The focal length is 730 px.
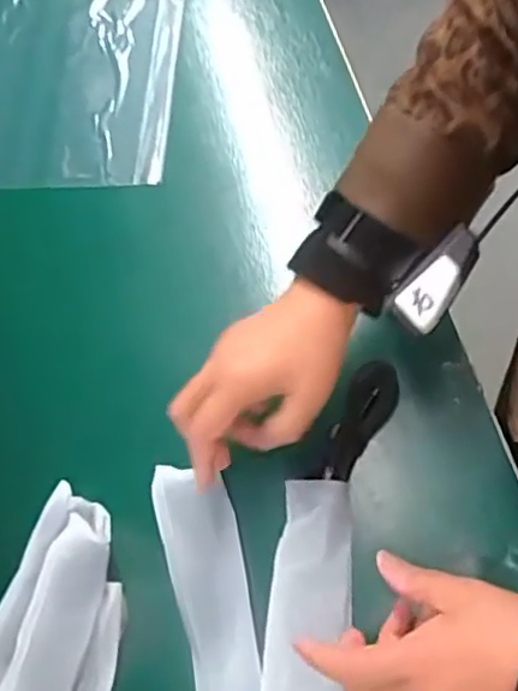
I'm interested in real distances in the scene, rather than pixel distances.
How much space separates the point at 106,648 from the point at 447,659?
0.226 metres

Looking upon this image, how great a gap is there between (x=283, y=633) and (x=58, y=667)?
143 mm

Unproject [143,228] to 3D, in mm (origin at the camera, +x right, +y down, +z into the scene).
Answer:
(-99, -101, 630)

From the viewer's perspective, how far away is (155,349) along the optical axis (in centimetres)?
67.6

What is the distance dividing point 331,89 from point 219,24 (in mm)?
127

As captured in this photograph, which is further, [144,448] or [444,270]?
[144,448]

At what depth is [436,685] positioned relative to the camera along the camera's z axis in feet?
1.274

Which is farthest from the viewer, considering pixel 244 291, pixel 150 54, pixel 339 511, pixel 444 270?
pixel 150 54

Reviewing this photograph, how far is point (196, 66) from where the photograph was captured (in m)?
0.645

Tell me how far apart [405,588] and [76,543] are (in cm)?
21.6

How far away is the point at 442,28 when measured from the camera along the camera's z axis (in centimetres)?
39.1

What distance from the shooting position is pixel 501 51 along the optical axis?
37.3 centimetres

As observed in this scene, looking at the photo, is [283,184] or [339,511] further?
[283,184]

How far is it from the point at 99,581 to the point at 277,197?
1.035 ft

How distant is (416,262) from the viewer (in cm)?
42.8

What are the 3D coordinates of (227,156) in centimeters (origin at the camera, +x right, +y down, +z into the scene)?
(-2.6, -16.0, 61.2)

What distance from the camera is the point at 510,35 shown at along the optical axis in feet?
1.203

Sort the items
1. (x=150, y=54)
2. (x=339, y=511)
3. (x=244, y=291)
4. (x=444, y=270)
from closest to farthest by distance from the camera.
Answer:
1. (x=444, y=270)
2. (x=339, y=511)
3. (x=244, y=291)
4. (x=150, y=54)

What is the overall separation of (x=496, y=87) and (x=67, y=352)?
44.6 centimetres

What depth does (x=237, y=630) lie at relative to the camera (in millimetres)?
471

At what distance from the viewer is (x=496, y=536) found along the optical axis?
482mm

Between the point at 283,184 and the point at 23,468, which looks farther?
the point at 23,468

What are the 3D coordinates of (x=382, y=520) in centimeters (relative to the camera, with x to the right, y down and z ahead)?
(8.6, 12.1, 50.2)
